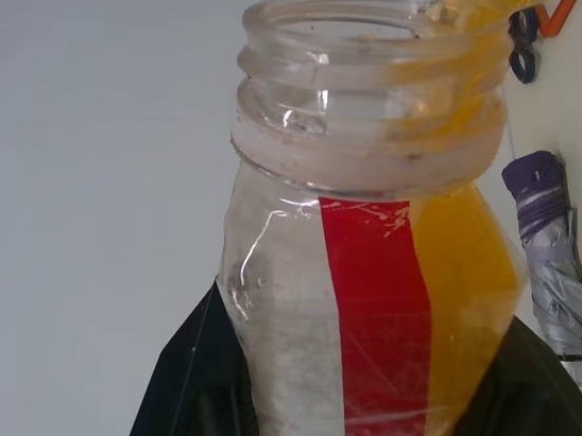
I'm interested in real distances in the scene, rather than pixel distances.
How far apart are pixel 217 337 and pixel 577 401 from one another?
55 millimetres

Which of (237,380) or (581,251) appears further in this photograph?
(581,251)

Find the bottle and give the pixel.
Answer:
[374,290]

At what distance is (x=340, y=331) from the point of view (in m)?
0.06

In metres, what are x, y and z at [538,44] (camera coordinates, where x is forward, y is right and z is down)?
(0.470, 0.284, -0.200)

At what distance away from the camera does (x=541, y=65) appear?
46.7 centimetres

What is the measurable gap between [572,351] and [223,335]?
438 millimetres

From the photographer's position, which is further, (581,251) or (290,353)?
(581,251)

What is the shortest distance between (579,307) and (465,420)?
40.0 centimetres

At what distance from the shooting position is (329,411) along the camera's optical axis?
6.5 cm

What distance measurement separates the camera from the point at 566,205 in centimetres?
41.8

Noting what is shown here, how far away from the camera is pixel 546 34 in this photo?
0.44 m

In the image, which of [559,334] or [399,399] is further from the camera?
[559,334]

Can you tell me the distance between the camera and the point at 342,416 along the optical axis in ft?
0.21

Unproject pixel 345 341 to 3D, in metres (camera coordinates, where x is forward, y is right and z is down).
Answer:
(0.060, 0.008, 0.018)

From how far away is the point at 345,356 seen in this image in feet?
0.20

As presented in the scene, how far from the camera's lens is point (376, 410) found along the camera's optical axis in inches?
2.51
